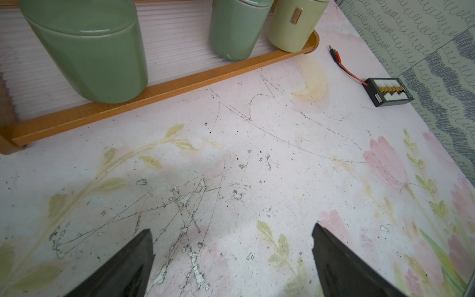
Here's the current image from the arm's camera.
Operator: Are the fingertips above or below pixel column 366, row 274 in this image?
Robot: In the image, the fingertips are above pixel column 366, row 274.
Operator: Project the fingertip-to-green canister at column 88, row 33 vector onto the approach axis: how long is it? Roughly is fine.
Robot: About 8 cm, forward only.
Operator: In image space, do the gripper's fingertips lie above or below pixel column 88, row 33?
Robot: The gripper's fingertips appear below pixel column 88, row 33 in the shot.
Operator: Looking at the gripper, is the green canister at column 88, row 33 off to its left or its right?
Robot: That's left.
